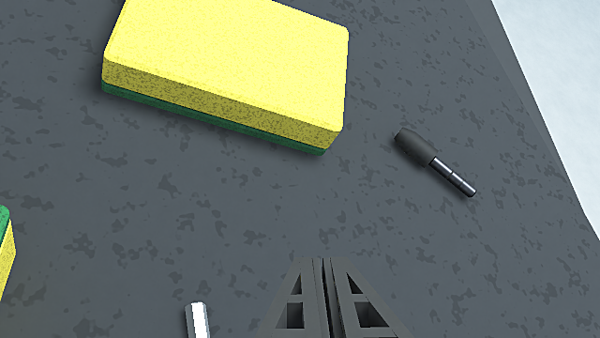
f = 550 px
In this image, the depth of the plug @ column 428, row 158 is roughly 29.6 cm.
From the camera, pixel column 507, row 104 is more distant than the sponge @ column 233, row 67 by 10.3 cm.
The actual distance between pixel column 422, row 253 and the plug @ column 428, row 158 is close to 5.4 cm.
